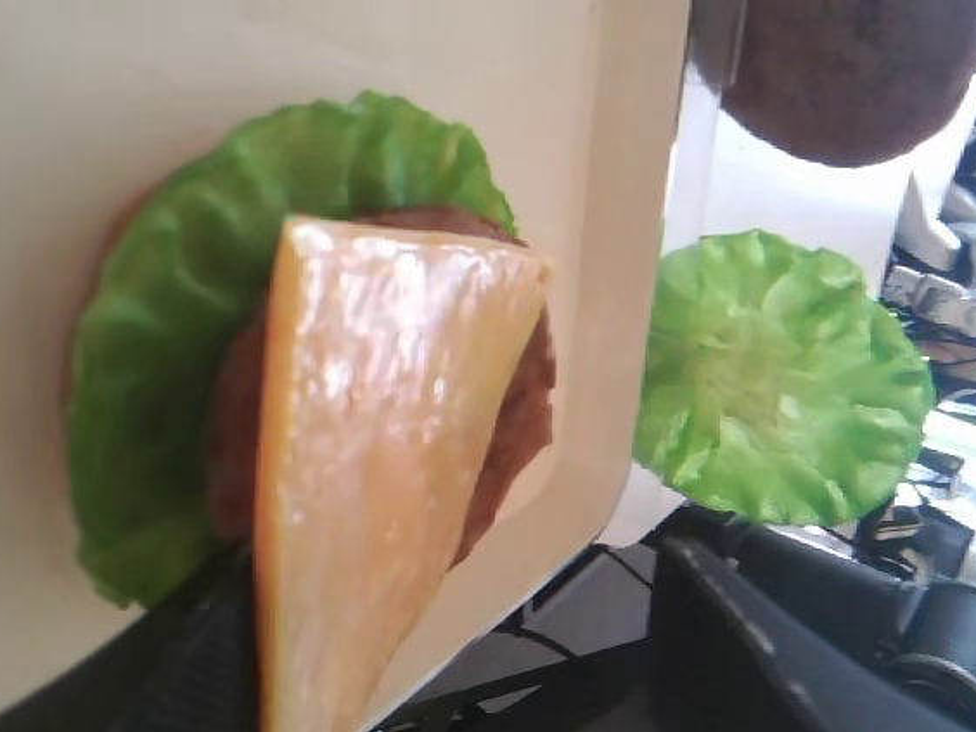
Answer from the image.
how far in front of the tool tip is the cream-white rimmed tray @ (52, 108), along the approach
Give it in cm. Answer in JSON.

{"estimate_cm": 4.3}

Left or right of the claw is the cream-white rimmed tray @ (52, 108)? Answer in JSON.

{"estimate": "left"}

